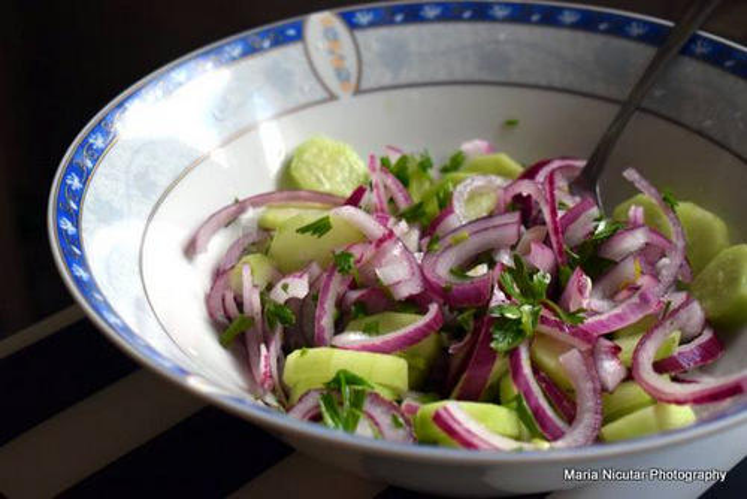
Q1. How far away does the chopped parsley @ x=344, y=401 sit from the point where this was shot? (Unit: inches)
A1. Approximately 16.3 inches.

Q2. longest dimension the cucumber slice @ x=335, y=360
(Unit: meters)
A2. Best guess, 0.039 meters.

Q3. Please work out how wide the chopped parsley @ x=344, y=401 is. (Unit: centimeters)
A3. I'd put it at 1.3 centimeters.

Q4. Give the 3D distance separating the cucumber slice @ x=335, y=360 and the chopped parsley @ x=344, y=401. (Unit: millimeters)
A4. That's roughly 21 millimeters.

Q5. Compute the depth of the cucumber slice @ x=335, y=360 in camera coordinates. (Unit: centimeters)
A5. Maybe 43.4 centimeters.

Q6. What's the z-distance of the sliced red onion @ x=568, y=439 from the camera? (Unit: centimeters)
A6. Roughly 41.0 centimeters.

